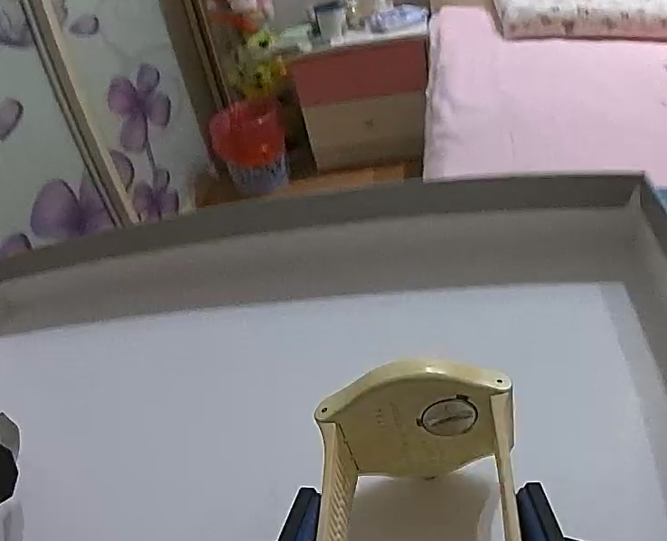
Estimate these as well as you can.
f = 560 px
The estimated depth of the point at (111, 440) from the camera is 18.7 cm.
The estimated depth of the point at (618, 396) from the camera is 14.9 cm.
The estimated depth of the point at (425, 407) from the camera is 12.2 cm.
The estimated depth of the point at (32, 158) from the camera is 124.6 cm.
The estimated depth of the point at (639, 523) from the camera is 11.6 cm.
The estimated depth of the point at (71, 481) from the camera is 17.6 cm.
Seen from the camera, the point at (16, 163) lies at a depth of 119.4 cm.
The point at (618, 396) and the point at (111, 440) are 17.4 cm apart.
